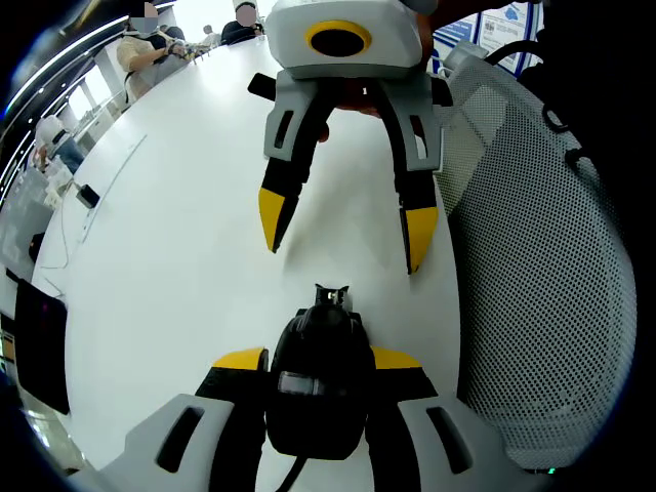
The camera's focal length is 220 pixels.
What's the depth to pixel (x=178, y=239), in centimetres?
I'd say 20.6 cm.
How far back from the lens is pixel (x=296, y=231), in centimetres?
The depth is 20.2 cm.
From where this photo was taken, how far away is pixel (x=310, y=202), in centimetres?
It's 21.6 cm away.
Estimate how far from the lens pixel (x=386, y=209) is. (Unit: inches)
Roughly 8.2 in.
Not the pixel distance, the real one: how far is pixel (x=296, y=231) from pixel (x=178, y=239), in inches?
Looks like 5.4 in.
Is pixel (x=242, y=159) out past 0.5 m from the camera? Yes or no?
no
